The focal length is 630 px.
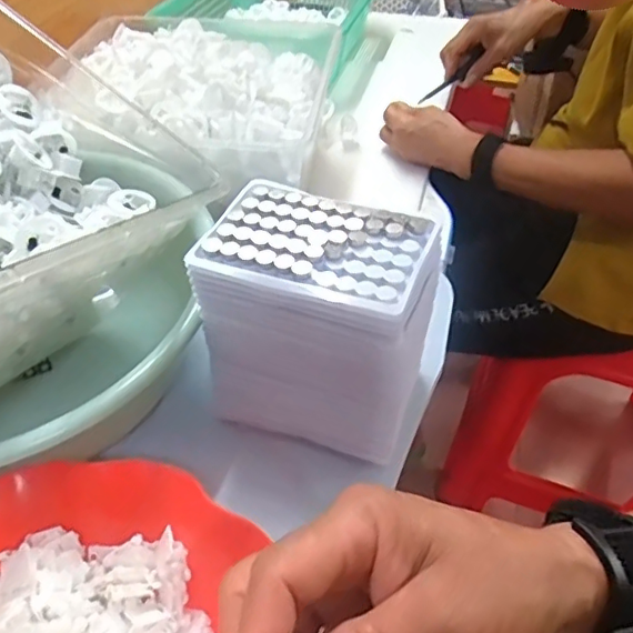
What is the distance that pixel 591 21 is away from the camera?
2.428ft

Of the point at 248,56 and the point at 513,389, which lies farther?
the point at 513,389

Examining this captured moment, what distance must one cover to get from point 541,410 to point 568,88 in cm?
68.3

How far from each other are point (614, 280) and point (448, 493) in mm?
548

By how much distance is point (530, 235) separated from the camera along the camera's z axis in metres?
0.75

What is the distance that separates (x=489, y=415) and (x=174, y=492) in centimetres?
78.6

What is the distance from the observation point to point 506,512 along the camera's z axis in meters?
1.07

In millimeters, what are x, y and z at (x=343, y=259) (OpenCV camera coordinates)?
(16, -33, 361)

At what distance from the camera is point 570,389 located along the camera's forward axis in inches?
50.95

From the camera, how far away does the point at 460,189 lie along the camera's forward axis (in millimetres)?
754

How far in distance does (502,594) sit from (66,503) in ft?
0.82

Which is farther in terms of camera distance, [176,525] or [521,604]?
[176,525]

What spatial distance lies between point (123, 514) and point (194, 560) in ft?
0.16

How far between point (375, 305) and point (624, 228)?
478mm

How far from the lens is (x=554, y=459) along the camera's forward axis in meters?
1.34

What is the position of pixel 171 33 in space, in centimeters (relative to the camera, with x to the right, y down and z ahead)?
(-16.7, -32.6, 72.5)

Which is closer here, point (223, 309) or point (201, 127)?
point (223, 309)

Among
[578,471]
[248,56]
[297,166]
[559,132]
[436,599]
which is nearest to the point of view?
[436,599]

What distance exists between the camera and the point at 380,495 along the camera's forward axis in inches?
8.75

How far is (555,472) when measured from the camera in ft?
4.43

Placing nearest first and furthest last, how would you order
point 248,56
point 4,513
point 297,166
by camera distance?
point 4,513 → point 297,166 → point 248,56

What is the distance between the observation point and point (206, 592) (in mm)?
337

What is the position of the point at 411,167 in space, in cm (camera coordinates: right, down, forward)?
(11.8, -18.6, 78.0)
